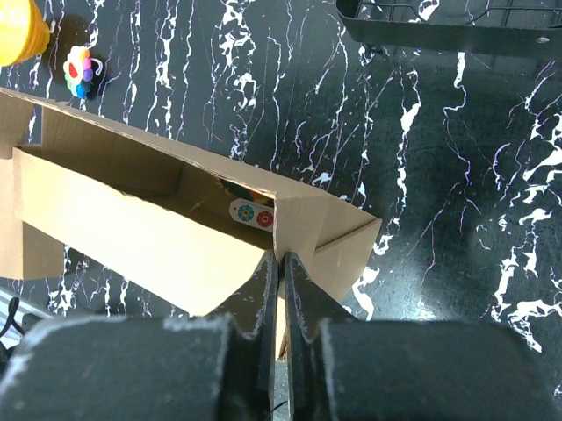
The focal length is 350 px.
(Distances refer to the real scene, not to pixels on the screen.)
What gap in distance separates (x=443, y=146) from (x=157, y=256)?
10.23 inches

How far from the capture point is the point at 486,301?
0.299 m

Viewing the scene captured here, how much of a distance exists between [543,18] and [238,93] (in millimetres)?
295

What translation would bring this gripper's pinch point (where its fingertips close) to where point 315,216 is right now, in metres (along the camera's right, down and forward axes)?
(0.016, -0.018, 0.009)

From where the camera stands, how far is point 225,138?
41.2 cm

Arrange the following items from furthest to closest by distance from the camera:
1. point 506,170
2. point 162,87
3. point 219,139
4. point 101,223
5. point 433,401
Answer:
point 162,87 → point 219,139 → point 506,170 → point 101,223 → point 433,401

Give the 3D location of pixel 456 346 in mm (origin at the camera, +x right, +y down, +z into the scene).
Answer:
(16, 12, 32)

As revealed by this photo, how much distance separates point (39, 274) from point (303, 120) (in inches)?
18.21

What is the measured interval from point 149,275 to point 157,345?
0.199 metres

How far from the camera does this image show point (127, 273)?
0.226 m

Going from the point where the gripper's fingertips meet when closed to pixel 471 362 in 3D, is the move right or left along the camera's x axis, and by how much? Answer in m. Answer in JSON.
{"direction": "right", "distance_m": 0.019}

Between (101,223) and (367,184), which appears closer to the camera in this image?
(101,223)

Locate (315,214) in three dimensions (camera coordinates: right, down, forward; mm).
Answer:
(14, 0, 158)

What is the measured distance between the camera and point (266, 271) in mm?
115

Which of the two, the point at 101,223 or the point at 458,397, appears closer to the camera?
the point at 458,397

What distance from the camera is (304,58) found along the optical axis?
1.208ft

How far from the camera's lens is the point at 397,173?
1.080 ft

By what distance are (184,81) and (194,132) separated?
69mm

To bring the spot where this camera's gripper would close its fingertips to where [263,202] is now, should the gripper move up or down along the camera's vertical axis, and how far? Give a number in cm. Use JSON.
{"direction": "up", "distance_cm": 3.2}

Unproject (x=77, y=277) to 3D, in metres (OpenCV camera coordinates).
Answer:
(-0.324, 0.099, 0.533)

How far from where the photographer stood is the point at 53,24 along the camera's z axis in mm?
551

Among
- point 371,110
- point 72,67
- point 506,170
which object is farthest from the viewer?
point 72,67

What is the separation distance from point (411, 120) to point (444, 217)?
9.6cm

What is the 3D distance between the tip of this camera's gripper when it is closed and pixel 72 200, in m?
0.177

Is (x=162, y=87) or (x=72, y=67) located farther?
(x=72, y=67)

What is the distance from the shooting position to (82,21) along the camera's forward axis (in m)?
0.520

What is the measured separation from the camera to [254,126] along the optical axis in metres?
0.395
